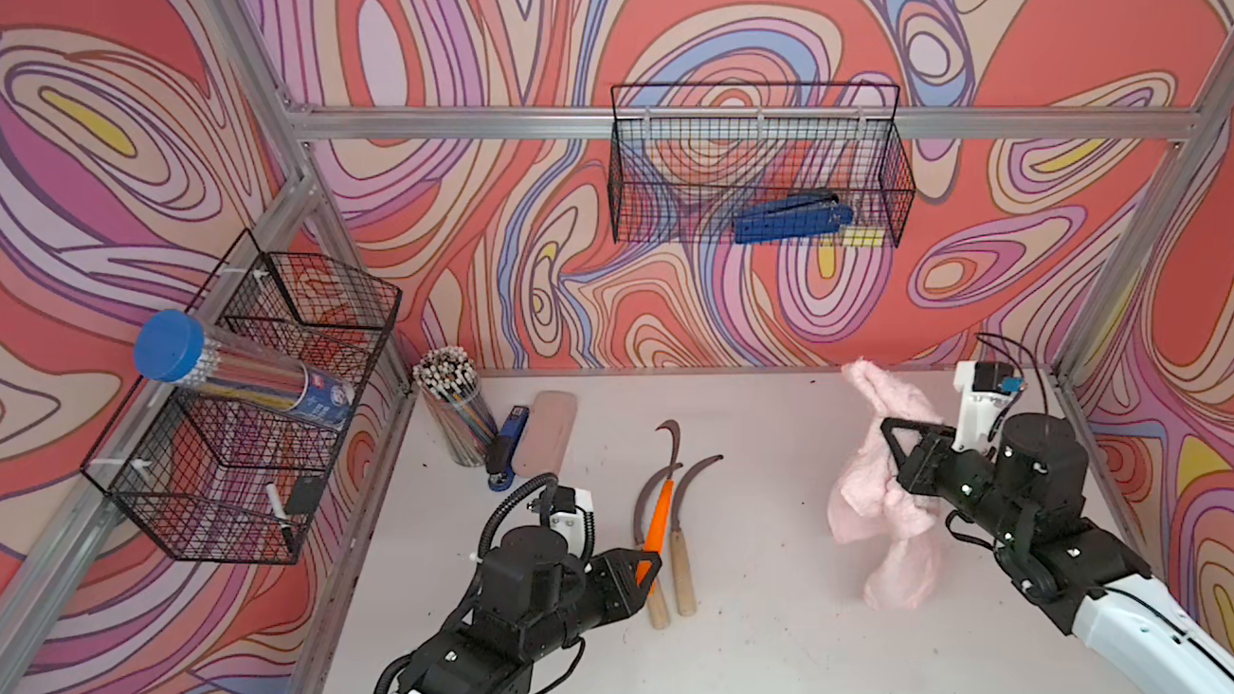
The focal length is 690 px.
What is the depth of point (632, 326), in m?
1.20
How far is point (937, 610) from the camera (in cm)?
81.4
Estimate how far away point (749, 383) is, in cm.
124.5
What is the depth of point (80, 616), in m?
0.62
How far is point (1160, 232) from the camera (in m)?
1.02
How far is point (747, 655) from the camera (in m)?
0.91
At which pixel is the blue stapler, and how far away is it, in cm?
(516, 417), 111.7 cm
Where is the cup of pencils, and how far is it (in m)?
(447, 380), 0.966 m
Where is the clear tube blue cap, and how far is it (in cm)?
(172, 346), 63.5 cm
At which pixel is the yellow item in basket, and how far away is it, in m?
(855, 238), 0.860 m
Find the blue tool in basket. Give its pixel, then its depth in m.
(825, 214), 0.875 m
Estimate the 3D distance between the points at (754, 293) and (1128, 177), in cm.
55.8
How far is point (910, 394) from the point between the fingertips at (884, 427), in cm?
4.5
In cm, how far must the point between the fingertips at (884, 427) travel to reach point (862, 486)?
7.8
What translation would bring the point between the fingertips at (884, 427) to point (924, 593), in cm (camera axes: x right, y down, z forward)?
5.4, 19.2, 3.1
